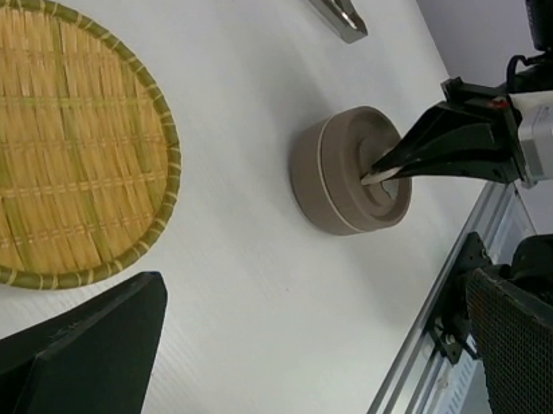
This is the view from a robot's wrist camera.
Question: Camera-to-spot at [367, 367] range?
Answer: 51.7 cm

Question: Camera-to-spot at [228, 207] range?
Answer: 43.2 cm

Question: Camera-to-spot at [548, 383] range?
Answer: 9.3 cm

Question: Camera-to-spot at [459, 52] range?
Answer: 81.7 cm

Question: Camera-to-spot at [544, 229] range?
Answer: 91.1 cm

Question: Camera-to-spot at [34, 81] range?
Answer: 33.0 cm

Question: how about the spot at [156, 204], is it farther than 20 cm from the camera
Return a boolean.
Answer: true

